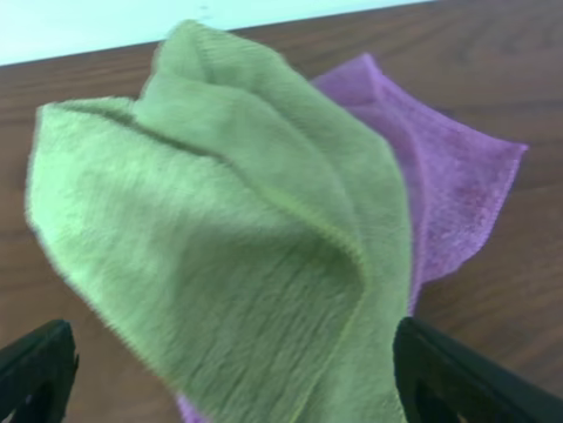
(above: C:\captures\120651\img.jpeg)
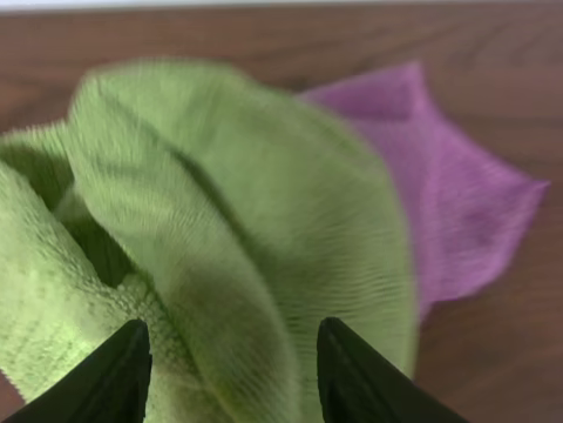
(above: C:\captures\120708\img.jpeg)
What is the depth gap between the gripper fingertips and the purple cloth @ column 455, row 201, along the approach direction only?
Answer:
4.3 inches.
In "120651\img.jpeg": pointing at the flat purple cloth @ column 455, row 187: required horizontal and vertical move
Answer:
Right by 4.6 inches, up by 0.0 inches.
